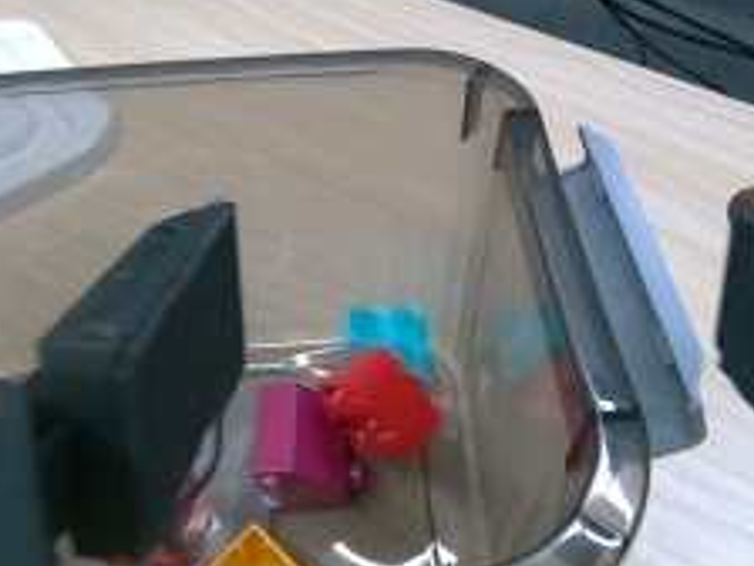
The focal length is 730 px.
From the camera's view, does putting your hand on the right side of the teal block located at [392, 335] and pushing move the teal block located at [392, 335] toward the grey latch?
No.
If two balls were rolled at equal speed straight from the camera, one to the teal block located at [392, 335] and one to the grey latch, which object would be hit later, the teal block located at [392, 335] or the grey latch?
The teal block.
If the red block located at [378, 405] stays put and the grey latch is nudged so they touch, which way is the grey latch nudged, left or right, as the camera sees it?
Left.
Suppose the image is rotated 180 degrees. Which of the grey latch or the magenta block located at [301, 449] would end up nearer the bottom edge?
The grey latch.
